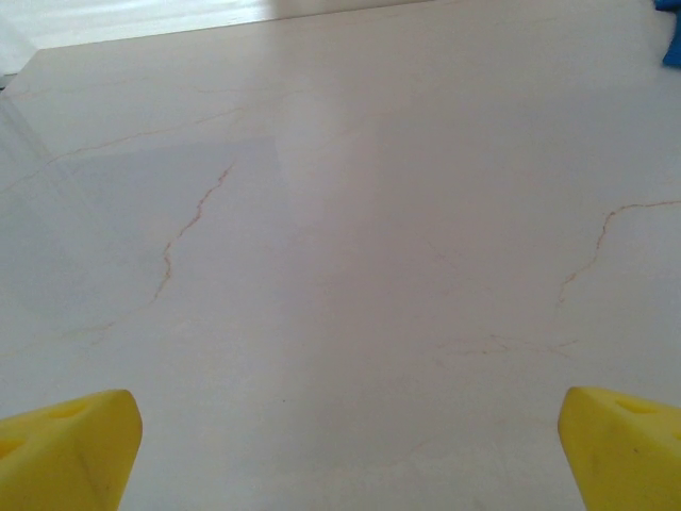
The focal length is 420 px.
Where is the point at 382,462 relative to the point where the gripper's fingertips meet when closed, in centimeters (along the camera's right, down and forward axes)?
(1.2, 3.5, 4.7)

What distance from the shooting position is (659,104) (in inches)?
10.12

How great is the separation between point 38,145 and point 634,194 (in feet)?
1.23

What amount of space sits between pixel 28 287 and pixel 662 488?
0.825 ft

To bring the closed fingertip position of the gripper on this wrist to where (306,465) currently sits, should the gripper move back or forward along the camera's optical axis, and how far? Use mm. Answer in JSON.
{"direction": "forward", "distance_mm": 49}

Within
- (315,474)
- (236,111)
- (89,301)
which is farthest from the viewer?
(236,111)

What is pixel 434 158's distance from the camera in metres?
0.24

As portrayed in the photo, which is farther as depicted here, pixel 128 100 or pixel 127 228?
pixel 128 100

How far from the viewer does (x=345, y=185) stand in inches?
9.23

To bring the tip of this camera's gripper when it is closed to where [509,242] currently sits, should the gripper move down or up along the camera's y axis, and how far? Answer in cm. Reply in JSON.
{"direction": "up", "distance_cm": 4.1}

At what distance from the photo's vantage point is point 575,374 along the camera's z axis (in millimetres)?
155

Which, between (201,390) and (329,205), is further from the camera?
(329,205)

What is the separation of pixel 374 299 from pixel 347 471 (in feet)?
0.23

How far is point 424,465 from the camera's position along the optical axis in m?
0.14

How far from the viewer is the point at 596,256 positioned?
188 millimetres

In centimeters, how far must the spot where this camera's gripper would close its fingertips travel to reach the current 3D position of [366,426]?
6.2

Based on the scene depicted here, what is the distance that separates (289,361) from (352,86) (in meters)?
0.21

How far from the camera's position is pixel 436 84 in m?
0.29

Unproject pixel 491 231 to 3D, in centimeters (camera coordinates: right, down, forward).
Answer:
(7.3, -1.1, 20.3)

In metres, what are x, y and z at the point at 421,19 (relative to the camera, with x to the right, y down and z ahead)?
(0.072, -0.208, 0.367)

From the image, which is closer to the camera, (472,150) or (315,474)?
(315,474)

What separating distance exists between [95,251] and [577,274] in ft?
0.78

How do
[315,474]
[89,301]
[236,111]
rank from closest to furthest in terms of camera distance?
[315,474], [89,301], [236,111]

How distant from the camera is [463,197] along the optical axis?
8.65 inches

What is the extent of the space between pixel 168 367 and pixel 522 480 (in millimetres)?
138

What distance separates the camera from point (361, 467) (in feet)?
0.46

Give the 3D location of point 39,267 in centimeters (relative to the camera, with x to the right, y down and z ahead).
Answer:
(-15.7, 0.7, 21.5)
